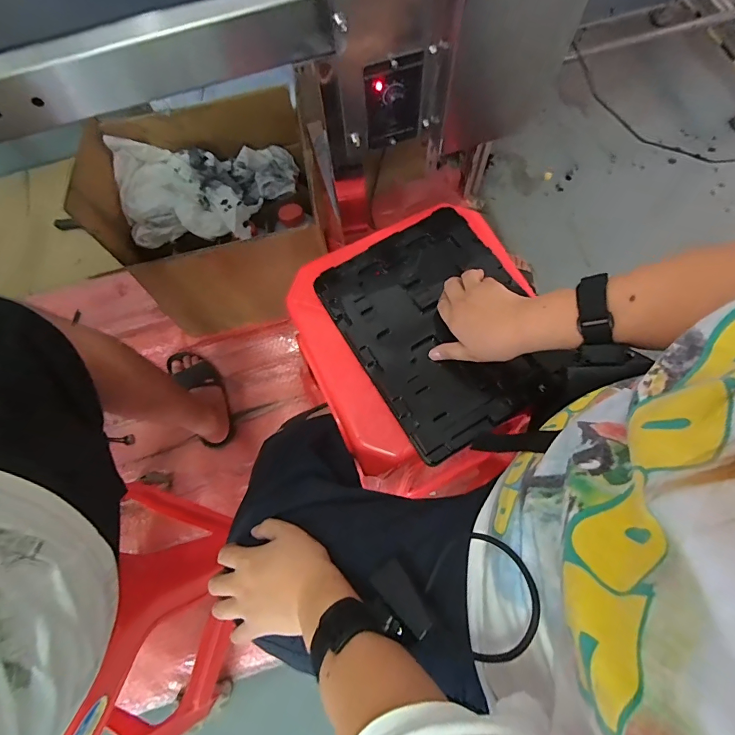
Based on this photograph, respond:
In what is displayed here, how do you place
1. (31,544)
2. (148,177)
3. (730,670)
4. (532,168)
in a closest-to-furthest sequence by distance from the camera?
(730,670)
(31,544)
(148,177)
(532,168)

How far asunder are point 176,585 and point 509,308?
570 mm

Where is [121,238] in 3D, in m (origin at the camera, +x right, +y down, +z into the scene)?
(-0.471, -0.247, 0.785)

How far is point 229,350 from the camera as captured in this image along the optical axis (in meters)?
1.064

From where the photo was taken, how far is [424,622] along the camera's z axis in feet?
1.028

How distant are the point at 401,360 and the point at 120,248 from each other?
0.617 metres

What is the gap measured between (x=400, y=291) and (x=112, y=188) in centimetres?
66.2

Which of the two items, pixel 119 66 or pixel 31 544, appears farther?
pixel 31 544

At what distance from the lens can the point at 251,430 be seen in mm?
998

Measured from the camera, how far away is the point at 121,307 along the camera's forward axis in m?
1.105

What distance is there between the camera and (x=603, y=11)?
1.400 m

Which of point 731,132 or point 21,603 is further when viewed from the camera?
point 731,132

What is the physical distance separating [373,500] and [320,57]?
452 mm

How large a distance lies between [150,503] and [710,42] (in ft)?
6.779

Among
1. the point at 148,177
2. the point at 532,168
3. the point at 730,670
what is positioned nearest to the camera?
the point at 730,670

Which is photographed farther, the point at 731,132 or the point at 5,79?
the point at 731,132

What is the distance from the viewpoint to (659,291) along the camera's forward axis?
32.1cm

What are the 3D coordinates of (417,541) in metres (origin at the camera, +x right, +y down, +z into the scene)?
(0.049, 0.172, 0.405)

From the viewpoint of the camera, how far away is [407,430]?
1.569 feet

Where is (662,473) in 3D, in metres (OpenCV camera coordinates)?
(0.131, 0.047, 0.183)

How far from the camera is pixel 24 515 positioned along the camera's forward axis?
394 millimetres

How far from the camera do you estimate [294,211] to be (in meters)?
0.829

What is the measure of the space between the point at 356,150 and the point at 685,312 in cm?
36.7
